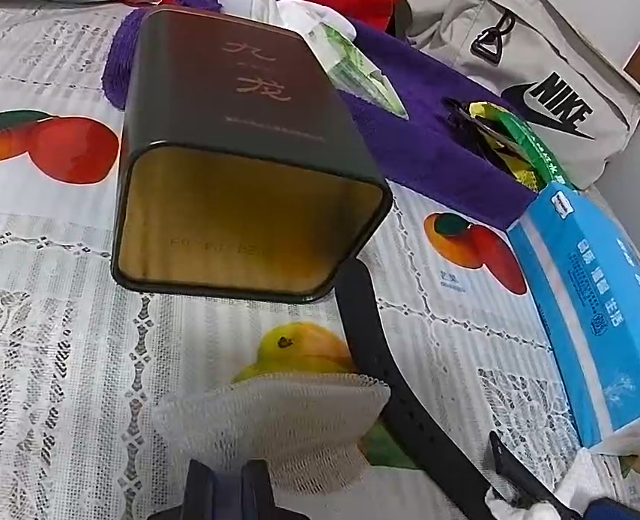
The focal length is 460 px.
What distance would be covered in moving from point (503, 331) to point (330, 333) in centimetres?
11.2

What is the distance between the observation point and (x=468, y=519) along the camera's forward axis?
0.146 metres

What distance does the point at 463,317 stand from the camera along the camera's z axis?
222 mm

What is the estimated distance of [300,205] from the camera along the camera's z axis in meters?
0.138

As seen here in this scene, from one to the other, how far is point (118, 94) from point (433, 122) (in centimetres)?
25.8

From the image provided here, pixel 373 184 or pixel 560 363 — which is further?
pixel 560 363

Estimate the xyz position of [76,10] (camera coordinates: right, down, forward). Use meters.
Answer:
(-0.175, -0.213, 0.294)

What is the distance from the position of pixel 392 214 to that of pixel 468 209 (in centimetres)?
7.4

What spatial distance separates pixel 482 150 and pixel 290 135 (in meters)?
0.268

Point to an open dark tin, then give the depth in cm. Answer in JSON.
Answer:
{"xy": [243, 159], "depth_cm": 12.0}

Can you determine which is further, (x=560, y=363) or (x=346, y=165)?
(x=560, y=363)

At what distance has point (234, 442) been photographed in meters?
0.121

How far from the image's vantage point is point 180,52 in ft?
0.484

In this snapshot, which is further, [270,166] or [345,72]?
[345,72]

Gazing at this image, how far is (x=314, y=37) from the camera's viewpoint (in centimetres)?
26.1

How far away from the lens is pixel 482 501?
0.150 m

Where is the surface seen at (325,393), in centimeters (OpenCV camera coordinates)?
(0.2, 3.8, 12.9)

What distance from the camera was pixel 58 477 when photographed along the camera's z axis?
0.315ft
